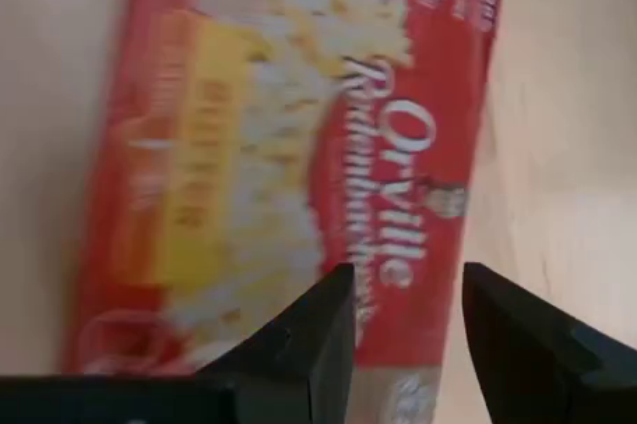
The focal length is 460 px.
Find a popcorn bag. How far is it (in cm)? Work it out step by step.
Location: (292, 123)
Endpoints: (100, 148), (465, 206)
Apparent size = sqrt((465 - 100)**2 + (206 - 148)**2) = 370 px
True size ~ 9.6 cm
Distance from the camera = focal length * true size / apparent size = 460 * 9.6 / 370 = 11.9 cm
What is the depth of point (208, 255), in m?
0.106
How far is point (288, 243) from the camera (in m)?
0.114
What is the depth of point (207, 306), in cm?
10.7
